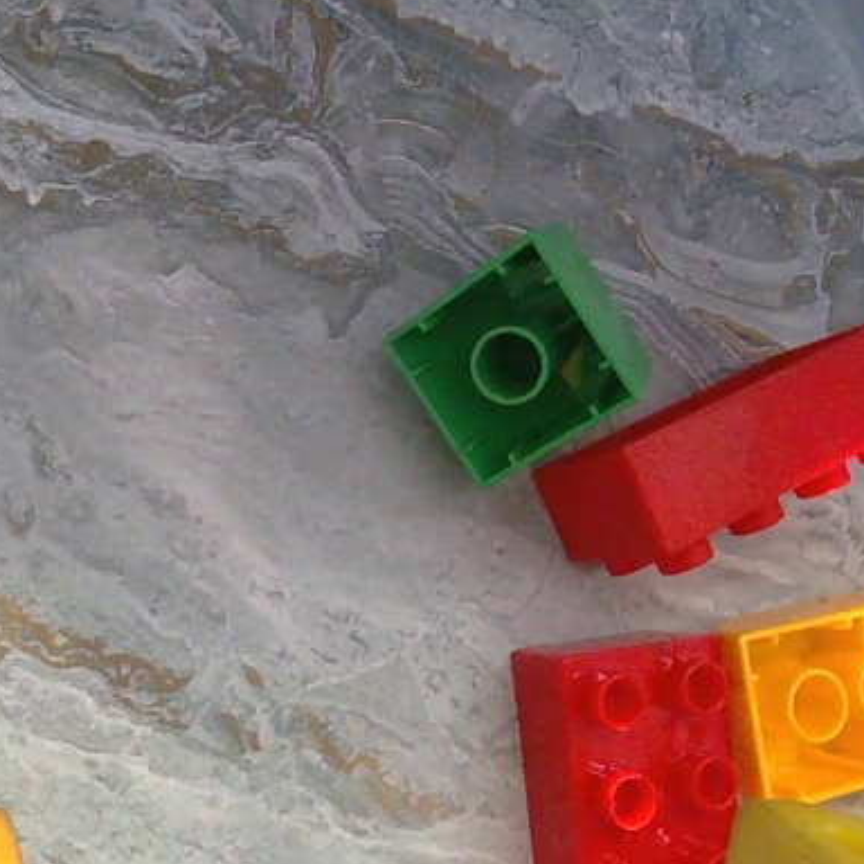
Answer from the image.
Q1. Suppose the image is rotated 180 degrees. Which of the red lego brick at (644, 498) or the green lego at (523, 358) would end up nearer the top edge?
A1. the red lego brick

Q2. Which word, right or left, makes 'the red lego brick at (644, 498) is not to the ___ of the gripper' true from the camera's view?
A2. left

